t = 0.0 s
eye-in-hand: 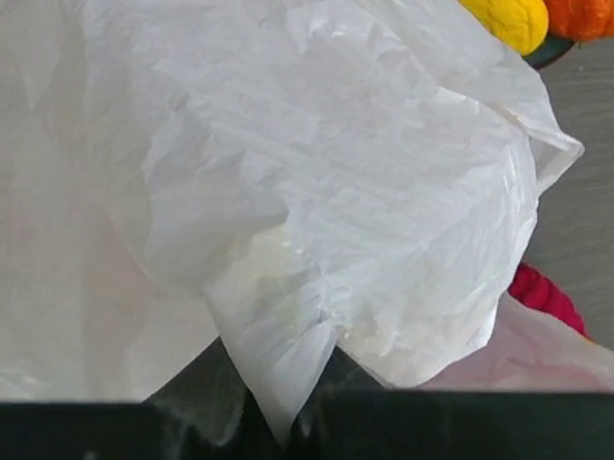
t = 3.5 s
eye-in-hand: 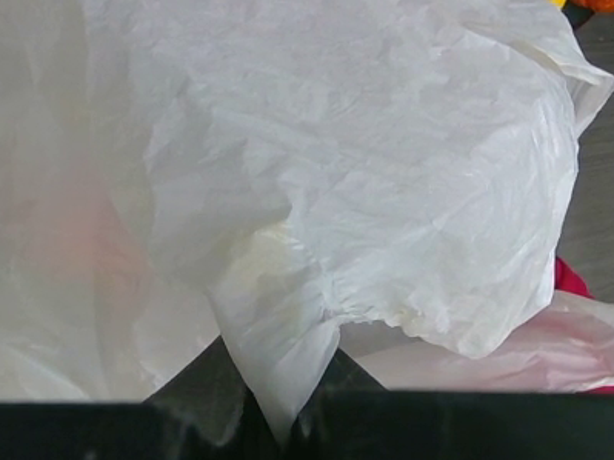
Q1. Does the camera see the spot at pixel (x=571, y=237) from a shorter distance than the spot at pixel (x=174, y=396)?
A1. nope

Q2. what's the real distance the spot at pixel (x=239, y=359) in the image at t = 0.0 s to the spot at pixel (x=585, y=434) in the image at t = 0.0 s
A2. Somewhere around 6.9 centimetres.

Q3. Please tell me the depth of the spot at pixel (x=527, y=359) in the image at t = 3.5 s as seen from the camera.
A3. Approximately 32.1 centimetres.

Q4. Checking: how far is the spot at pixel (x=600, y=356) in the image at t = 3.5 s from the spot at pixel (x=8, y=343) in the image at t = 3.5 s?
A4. 28.8 centimetres

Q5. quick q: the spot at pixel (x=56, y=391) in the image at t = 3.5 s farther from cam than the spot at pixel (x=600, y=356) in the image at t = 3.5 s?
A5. nope

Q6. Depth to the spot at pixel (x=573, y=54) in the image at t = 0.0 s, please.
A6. Approximately 49.0 centimetres.

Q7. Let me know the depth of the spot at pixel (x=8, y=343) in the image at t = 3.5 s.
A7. 26.2 centimetres from the camera.

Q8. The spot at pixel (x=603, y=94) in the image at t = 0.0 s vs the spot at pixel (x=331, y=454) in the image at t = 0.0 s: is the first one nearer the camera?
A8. nope

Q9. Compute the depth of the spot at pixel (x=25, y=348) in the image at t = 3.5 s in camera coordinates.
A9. That's 26.4 centimetres.

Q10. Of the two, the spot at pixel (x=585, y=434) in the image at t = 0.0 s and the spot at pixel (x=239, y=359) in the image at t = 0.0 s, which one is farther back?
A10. The spot at pixel (x=239, y=359) in the image at t = 0.0 s is the farther one.

